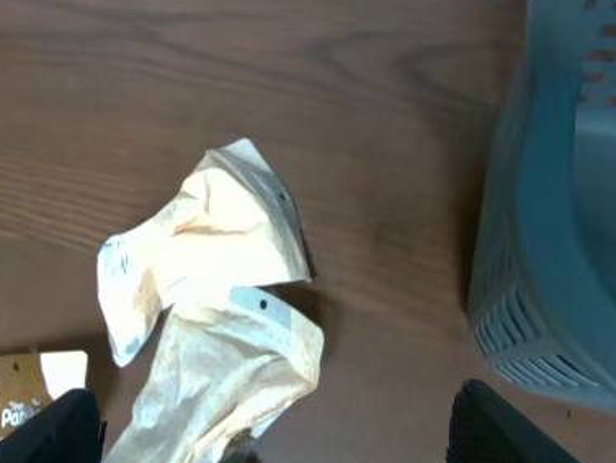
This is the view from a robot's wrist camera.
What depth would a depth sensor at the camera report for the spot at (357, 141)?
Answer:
49.7cm
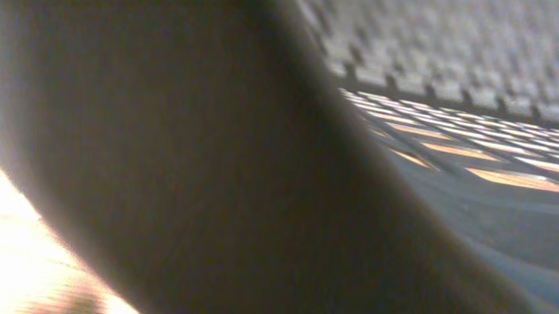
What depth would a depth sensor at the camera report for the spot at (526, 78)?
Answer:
27.9cm
